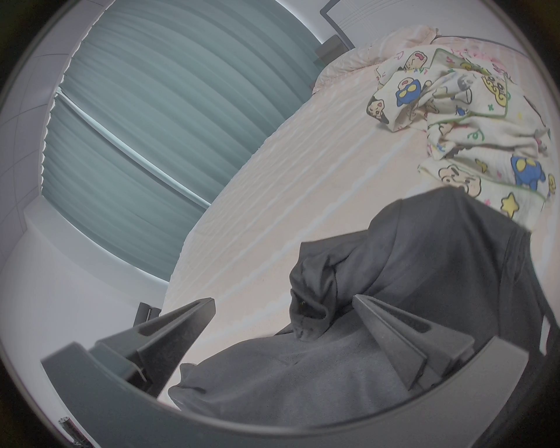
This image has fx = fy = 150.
Prompt: Relative to the spot at (224, 295), how far back does the spot at (260, 134) sit, in centimeters?
Response: 86.0

Prompt: does the spot at (157, 278) sit further than 90 centimetres away from the lens
Response: Yes

Prompt: Could you estimate how far the spot at (176, 291) is from the camera, in centimeters?
Response: 61.5

Prompt: I need to know: is the spot at (208, 151) nearer the camera than the spot at (172, 258) is?
Response: Yes

Prompt: How much distance separates the camera from the spot at (199, 176), in centimeters?
Response: 124.4

